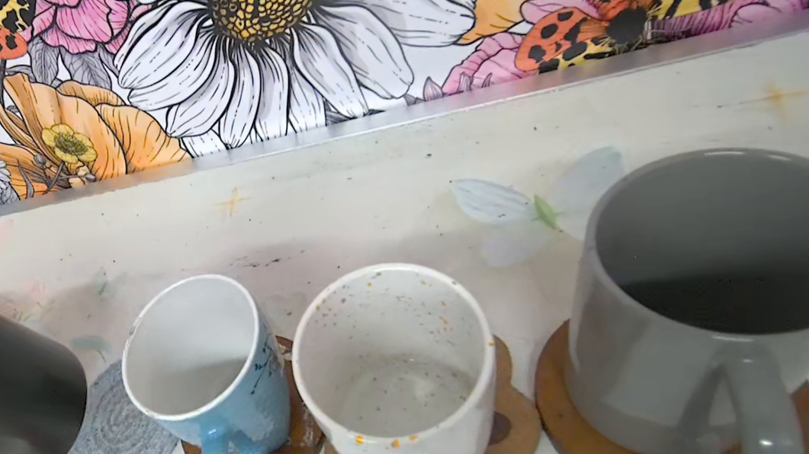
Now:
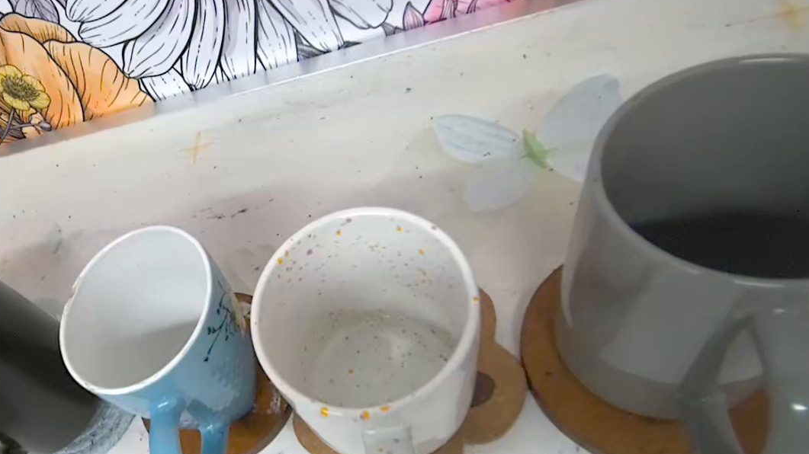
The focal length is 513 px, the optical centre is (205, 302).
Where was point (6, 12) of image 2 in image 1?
[65, 79]
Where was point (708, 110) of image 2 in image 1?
[686, 191]
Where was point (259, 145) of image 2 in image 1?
[291, 200]
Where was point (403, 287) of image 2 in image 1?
[427, 334]
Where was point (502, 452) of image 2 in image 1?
out of view
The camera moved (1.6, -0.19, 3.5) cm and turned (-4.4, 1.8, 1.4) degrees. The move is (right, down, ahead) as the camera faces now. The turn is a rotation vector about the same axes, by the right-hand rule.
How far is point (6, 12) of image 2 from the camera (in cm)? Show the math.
Same point in image 1: (65, 79)
Lens distortion: small, but non-square pixels can throw off triangulation
Depth ≈ 47.9 cm
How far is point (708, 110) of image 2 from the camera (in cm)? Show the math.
Same point in image 1: (686, 191)
Lens distortion: small, but non-square pixels can throw off triangulation
Depth ≈ 17.2 cm
